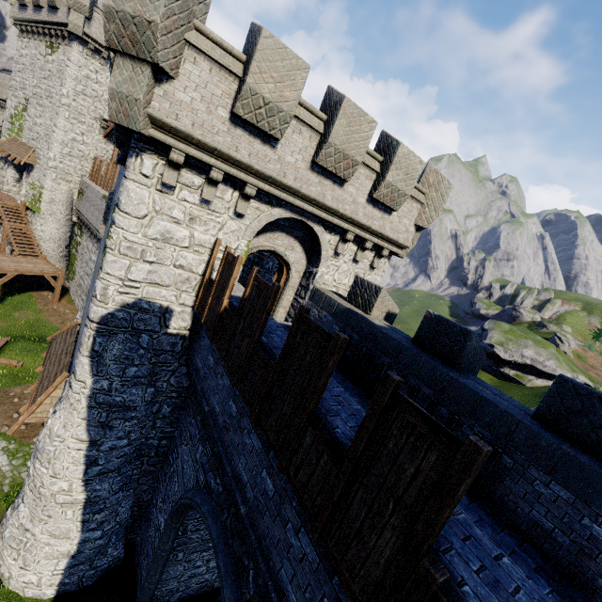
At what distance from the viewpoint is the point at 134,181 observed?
7.39 m

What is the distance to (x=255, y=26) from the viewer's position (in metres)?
7.06

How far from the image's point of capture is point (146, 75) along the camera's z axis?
20.4 ft

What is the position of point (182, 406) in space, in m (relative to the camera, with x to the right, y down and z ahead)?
(-4.06, 3.64, 10.35)

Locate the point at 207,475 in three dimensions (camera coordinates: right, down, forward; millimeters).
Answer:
(-2433, 4536, 7824)

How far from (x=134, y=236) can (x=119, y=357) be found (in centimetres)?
352

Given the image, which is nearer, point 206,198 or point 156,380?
point 206,198

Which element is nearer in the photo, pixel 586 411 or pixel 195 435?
pixel 586 411

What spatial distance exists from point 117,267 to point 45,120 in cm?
2714

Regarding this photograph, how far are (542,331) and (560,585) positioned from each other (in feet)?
211

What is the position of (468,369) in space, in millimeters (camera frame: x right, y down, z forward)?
(4138, 1681, 7418)

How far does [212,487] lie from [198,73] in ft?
32.1

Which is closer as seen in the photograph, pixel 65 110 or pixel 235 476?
pixel 235 476

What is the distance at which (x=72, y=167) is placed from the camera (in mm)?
25859

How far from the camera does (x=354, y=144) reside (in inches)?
343

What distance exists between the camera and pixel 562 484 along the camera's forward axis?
15.7 ft

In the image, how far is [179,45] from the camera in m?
6.32

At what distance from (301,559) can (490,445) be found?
399cm

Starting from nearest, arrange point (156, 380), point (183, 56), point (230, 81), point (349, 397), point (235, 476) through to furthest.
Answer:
point (349, 397), point (235, 476), point (183, 56), point (230, 81), point (156, 380)

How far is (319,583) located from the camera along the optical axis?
371cm

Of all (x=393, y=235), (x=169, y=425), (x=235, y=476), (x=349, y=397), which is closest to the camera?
(x=349, y=397)

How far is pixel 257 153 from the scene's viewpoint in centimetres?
802

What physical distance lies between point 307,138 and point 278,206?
2.05m
